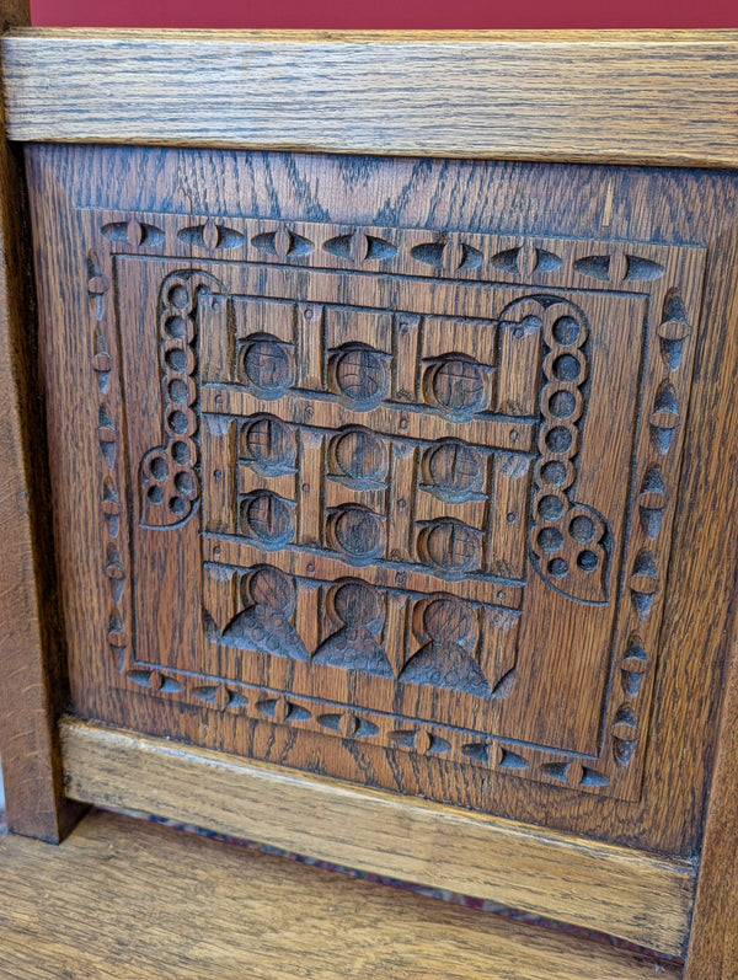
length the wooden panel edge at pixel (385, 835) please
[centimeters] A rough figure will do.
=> Roughly 39 cm.
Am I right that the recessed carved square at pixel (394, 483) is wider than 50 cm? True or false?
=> false
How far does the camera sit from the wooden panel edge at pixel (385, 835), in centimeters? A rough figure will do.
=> 88 cm.
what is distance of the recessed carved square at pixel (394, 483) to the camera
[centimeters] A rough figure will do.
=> Around 82 cm.
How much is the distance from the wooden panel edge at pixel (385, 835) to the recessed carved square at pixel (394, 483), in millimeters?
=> I'd say 218 mm.
